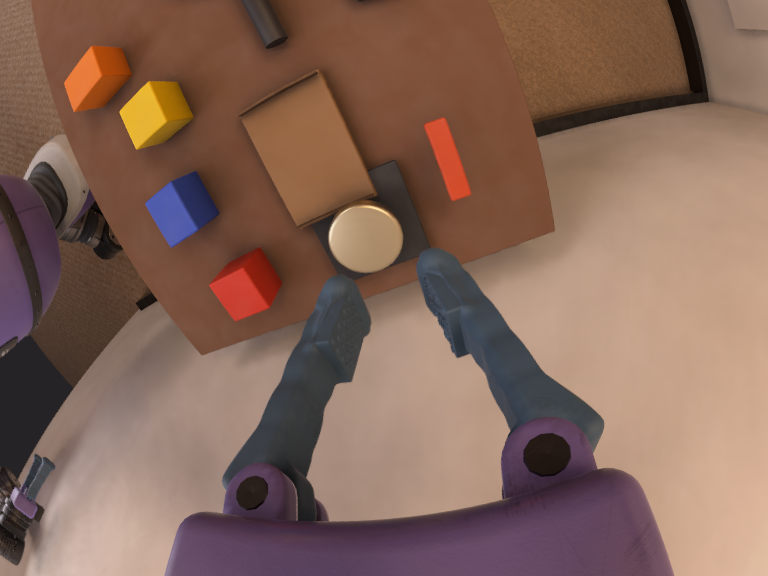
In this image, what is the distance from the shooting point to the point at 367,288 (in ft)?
1.128

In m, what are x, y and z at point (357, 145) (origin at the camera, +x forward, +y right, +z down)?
(0.264, -0.024, -0.130)

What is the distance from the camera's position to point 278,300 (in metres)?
0.352

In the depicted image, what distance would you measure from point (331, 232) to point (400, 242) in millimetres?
60

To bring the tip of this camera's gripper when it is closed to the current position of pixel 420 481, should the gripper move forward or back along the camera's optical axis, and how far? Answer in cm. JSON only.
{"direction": "forward", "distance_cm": 6.5}

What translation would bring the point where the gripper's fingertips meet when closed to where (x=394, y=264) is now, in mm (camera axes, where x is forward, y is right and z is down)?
(184, 7, -26)

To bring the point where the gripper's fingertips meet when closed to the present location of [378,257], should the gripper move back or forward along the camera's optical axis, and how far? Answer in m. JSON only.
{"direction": "forward", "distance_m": 0.141}

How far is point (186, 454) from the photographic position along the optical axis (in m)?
0.309

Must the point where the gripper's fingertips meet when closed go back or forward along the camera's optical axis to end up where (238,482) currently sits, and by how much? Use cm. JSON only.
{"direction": "back", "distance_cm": 7.5}

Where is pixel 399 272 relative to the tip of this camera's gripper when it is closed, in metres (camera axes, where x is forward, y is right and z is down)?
(0.198, 0.013, -0.018)

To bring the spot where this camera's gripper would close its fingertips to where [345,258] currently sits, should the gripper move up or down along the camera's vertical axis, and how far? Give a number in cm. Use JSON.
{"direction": "up", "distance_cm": 2.8}

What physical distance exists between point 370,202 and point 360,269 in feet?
0.203

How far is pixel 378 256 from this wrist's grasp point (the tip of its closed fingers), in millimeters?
144

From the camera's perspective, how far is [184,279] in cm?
33.6

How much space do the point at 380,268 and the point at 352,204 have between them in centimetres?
6.3

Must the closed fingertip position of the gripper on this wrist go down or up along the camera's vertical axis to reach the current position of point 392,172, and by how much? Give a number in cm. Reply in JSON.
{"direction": "up", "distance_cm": 10.6}

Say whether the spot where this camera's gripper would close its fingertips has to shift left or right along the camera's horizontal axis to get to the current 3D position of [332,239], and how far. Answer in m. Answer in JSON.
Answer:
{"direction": "left", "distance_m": 0.048}

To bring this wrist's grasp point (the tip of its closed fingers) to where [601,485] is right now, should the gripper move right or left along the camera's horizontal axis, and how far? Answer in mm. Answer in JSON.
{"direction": "right", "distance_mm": 27}

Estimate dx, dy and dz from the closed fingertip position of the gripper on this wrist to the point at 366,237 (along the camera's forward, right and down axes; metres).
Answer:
(0.131, -0.019, -0.045)

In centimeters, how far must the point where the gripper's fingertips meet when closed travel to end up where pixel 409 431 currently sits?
16.2
